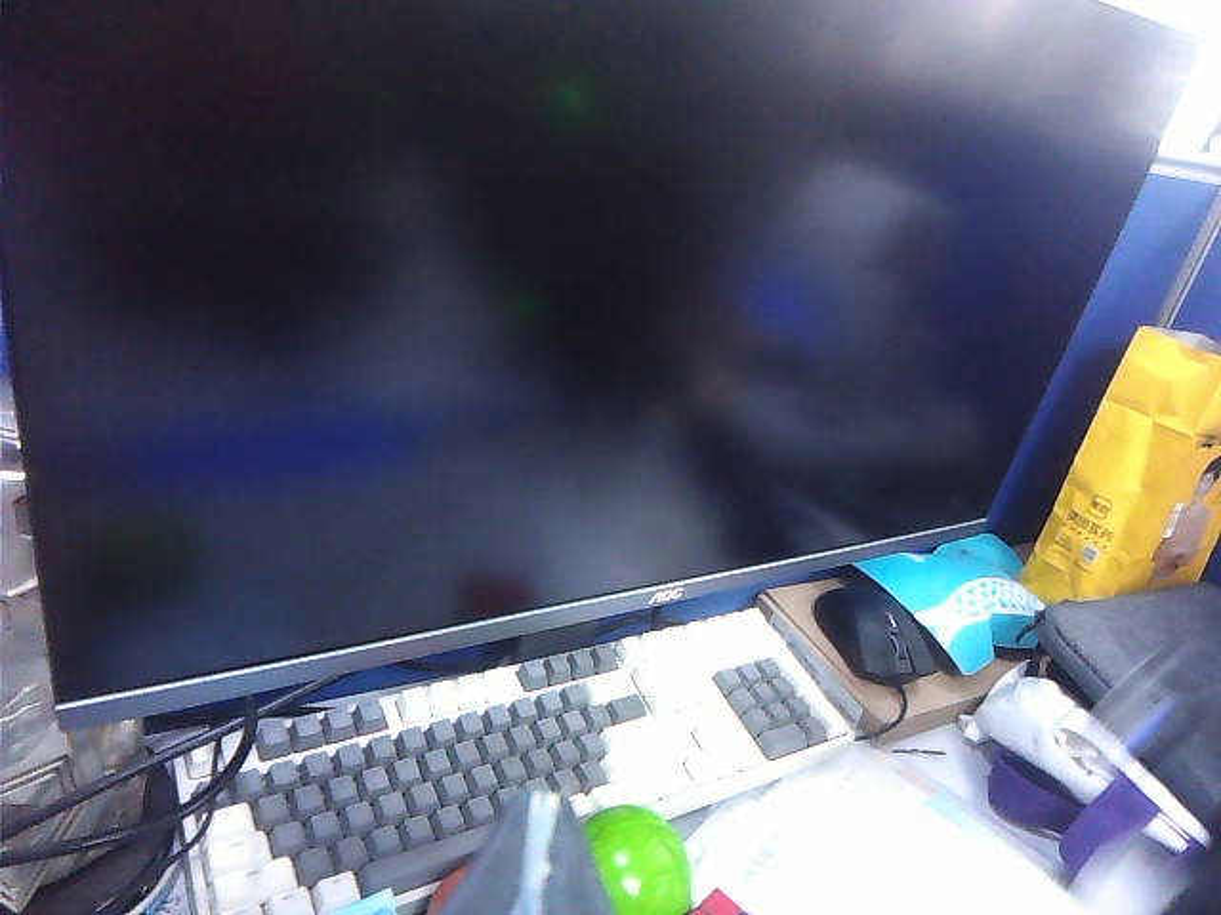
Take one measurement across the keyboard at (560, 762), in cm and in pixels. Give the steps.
Actual span ~ 43.3 cm
Edge pixels: (195, 849), (826, 700)
Span in the image = sqrt((826 - 195)**2 + (849 - 700)**2) = 648 px
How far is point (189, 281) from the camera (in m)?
0.289
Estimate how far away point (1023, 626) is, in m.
0.778
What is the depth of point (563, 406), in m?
0.398
